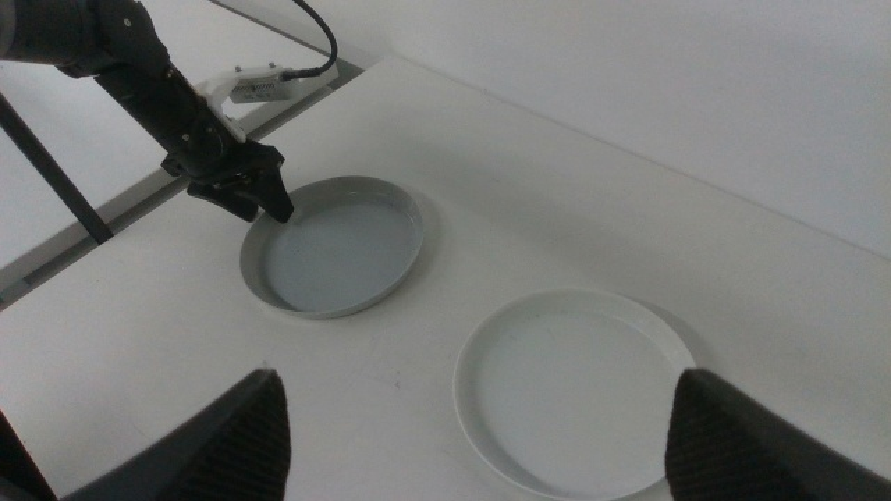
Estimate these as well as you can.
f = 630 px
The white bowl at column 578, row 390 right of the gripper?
yes
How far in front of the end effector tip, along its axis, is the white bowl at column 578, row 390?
32.7 centimeters
